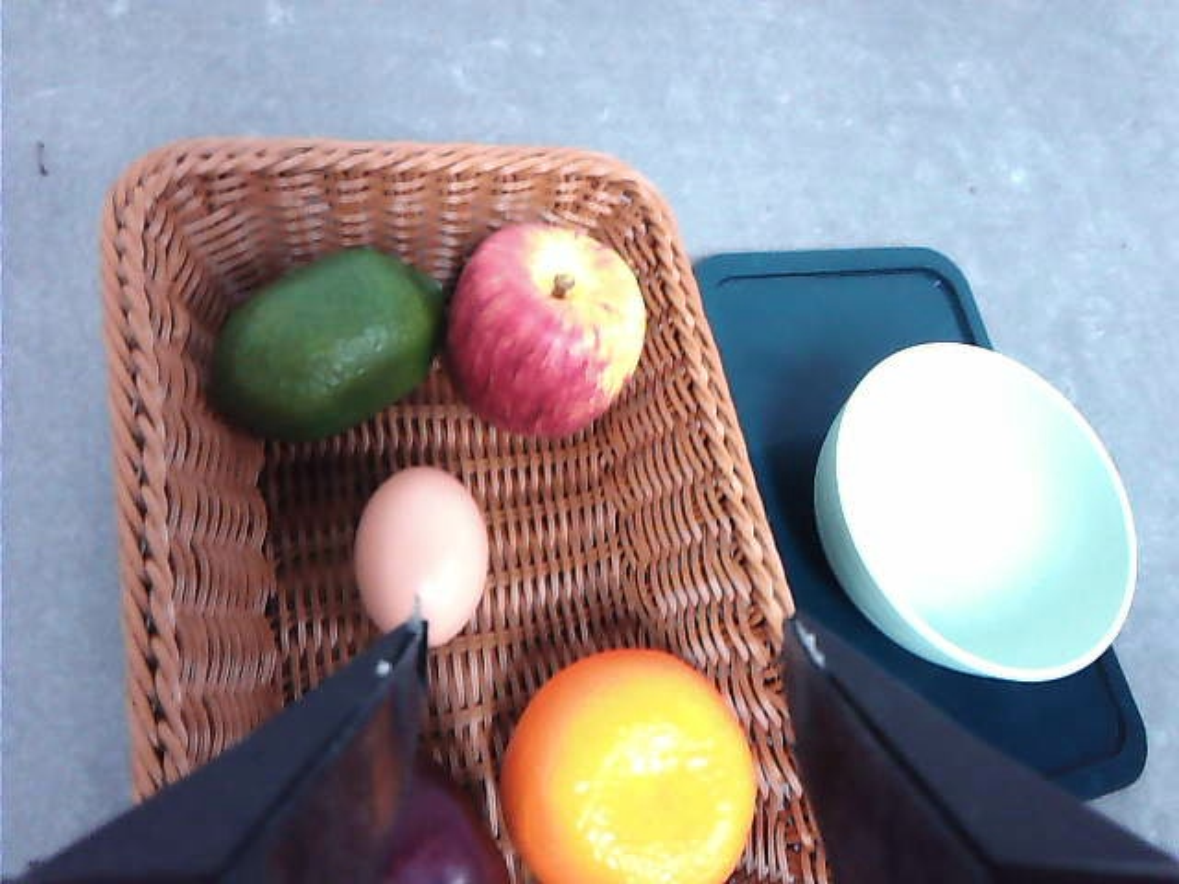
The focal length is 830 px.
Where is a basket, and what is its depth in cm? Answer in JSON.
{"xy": [629, 525], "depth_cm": 33.0}
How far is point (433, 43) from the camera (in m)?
0.415
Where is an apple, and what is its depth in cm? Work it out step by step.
Pixel: (546, 332)
Edge pixels: (525, 433), (566, 229)
Size in pixels = √((566 - 525)² + (433 - 229)²) = 208 px
Real size ≈ 7.5 cm
Depth = focal length × real size / size in pixels = 830 × 7.5 / 208 = 29.9 cm
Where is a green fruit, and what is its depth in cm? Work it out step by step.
Pixel: (338, 339)
Edge pixels: (219, 408), (437, 283)
Size in pixels = √((437 - 219)² + (408 - 283)²) = 251 px
Real size ≈ 8.4 cm
Depth = focal length × real size / size in pixels = 830 × 8.4 / 251 = 27.8 cm
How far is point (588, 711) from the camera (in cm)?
25.0
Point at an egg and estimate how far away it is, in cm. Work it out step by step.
Pixel: (424, 533)
Edge pixels: (354, 557), (487, 557)
Size in pixels = 487 - 354 = 133 px
Real size ≈ 4.3 cm
Depth = focal length × real size / size in pixels = 830 × 4.3 / 133 = 26.8 cm
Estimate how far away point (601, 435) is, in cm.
34.5
